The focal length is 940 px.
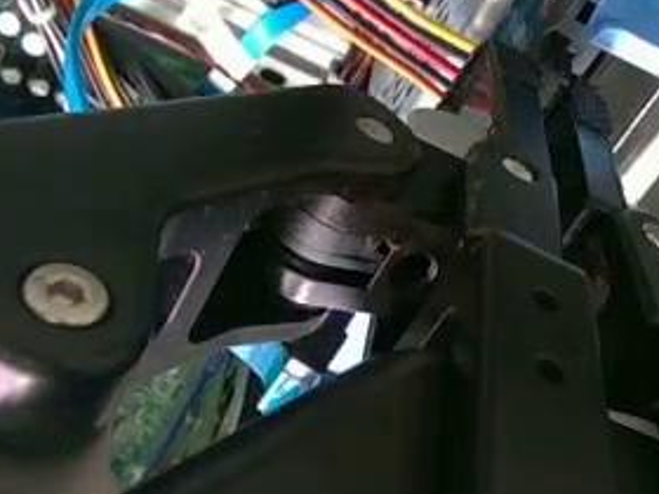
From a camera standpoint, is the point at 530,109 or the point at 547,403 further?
the point at 530,109

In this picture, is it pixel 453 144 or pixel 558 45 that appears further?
pixel 558 45

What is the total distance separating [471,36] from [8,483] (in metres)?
0.113

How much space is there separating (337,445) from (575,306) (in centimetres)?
3.0

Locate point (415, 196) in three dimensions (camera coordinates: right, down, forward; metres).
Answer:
(0.011, -0.006, 0.115)

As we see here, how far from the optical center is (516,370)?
79 millimetres

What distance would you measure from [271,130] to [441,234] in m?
0.025

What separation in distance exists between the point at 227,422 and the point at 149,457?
4.46 inches

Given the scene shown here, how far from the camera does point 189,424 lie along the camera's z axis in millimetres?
397

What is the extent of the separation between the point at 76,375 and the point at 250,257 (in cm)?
4.1

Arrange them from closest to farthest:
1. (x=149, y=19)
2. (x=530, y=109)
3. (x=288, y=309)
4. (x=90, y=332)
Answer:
(x=90, y=332) → (x=288, y=309) → (x=530, y=109) → (x=149, y=19)

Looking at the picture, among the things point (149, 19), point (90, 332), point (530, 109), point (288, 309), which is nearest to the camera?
point (90, 332)

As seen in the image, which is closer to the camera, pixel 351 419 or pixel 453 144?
pixel 351 419

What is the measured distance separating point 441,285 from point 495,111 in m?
0.043

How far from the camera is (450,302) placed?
0.093 metres

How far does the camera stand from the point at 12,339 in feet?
0.226

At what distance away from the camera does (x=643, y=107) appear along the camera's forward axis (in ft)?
0.513

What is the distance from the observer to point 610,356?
11.2 cm

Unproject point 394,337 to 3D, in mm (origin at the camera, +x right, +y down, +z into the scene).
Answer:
(8, 11, 111)

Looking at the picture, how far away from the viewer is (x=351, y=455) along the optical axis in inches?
2.94

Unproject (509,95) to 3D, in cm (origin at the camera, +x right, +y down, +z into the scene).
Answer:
(2.7, -2.3, 13.8)

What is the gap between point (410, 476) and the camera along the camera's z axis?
75 mm

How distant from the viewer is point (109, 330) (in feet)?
0.239
